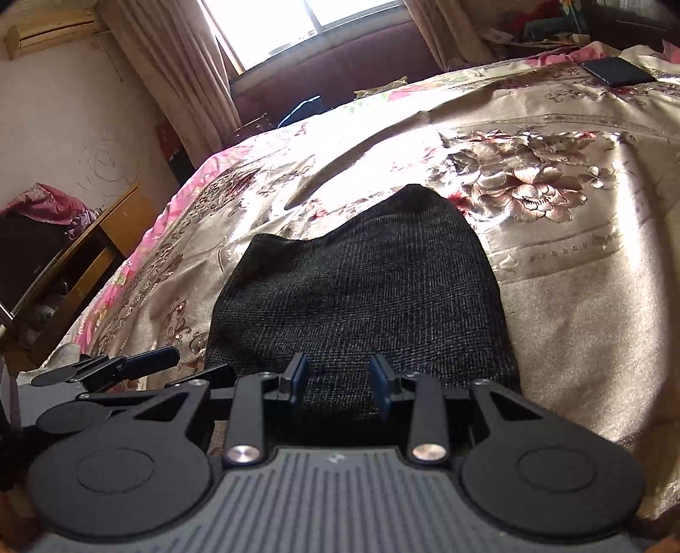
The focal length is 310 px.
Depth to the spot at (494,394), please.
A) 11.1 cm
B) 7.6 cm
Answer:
B
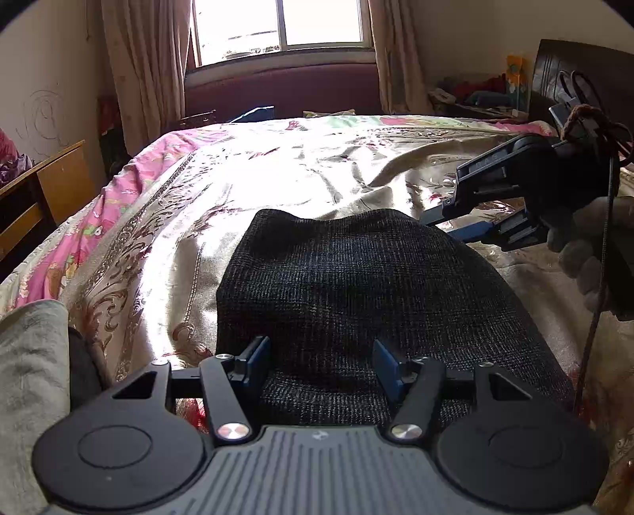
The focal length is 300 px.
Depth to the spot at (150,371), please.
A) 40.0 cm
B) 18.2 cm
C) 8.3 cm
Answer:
C
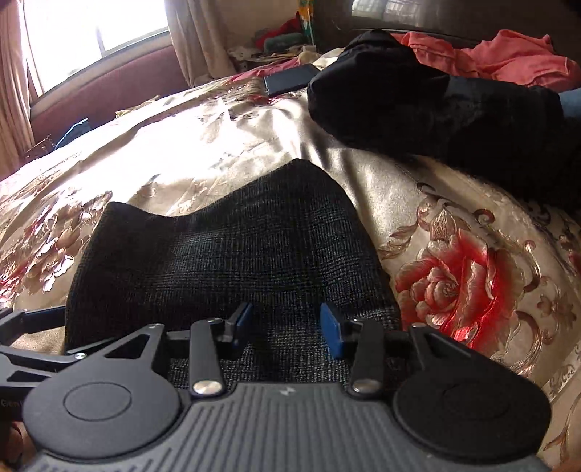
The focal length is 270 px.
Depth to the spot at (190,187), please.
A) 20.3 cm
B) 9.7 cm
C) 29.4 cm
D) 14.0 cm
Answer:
C
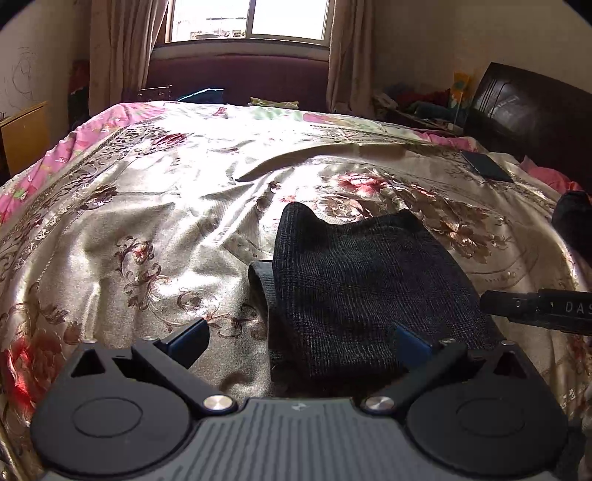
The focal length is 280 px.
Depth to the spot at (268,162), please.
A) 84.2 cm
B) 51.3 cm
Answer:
B
